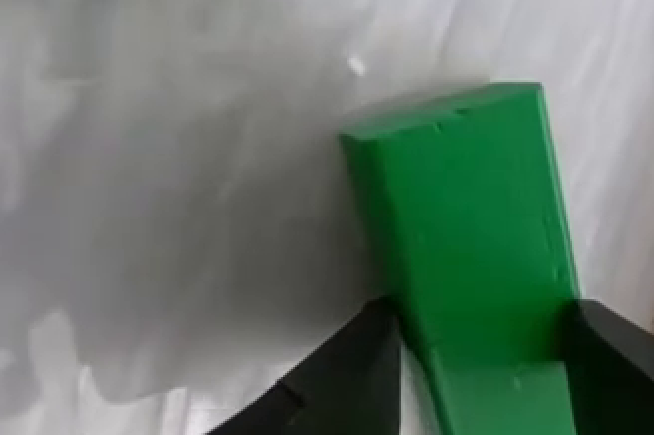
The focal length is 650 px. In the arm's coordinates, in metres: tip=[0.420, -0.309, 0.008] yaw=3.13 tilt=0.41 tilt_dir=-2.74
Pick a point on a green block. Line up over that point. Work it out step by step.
Green block: at (459, 216)
Going straight down, the gripper lands at: (470, 336)
Gap right in the image ≈ -0.008 m
Gap up in the image ≈ 0.023 m
Image right, in the arm's axes = (cos(yaw), sin(yaw)) = (cos(3.13), sin(3.13)) = (-1.000, 0.012)
Image up, in the arm's axes = (-sin(yaw), cos(yaw)) = (-0.012, -1.000)
Move = gap right × image right + gap up × image up = -0.008 × (-1.000, 0.012) + 0.023 × (-0.012, -1.000) = (0.008, -0.023) m
New position = tip + move = (0.420, -0.309) + (0.008, -0.023) = (0.428, -0.332) m
Length of the move = √(0.008² + (-0.023)²) = 0.024 m
Lined up already (within 0.02 m)? 0.024 ≥ 0.02, so no
